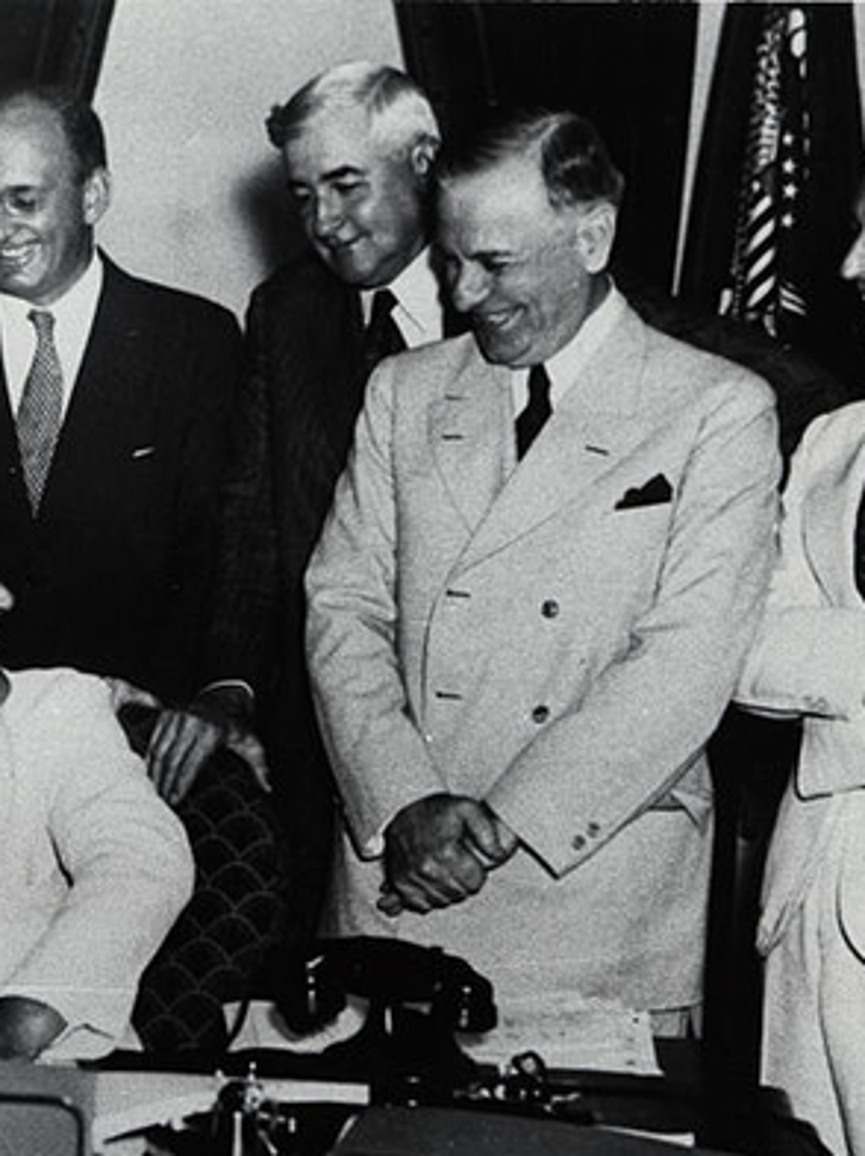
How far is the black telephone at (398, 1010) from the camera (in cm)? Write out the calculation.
Edge pixels: (276, 1011), (496, 1011)
True size across the view ~ 23.4 cm
Size in pixels = 496 - 276 = 220 px
Focal length ~ 2300 px
Distance from the camera = focal length * true size / size in pixels = 2300 * 23.4 / 220 = 244.6 cm
